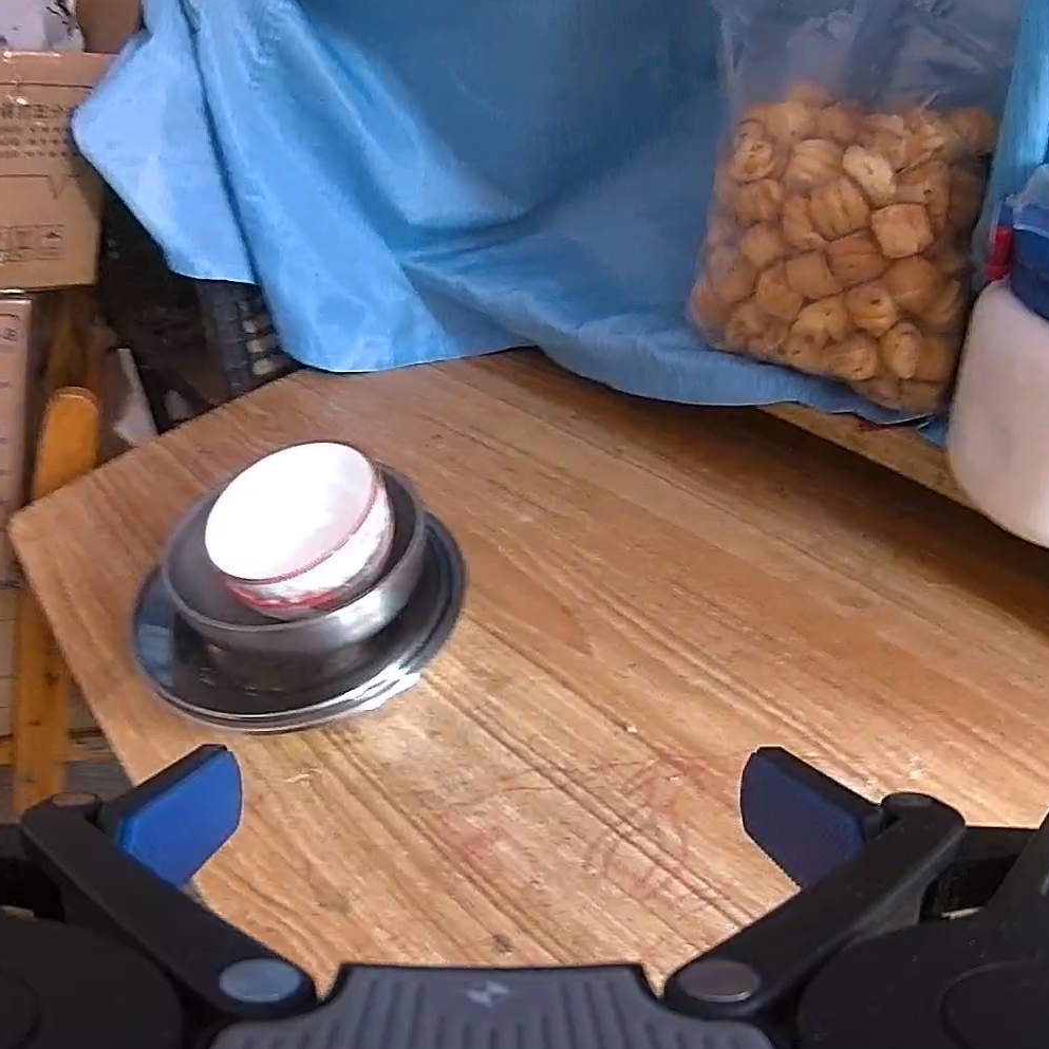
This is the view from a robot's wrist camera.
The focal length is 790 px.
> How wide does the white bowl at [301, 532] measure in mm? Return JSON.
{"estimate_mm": 84}
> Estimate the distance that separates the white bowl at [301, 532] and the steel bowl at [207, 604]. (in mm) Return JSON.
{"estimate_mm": 54}
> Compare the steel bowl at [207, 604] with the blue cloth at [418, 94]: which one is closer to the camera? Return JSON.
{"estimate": "steel bowl"}
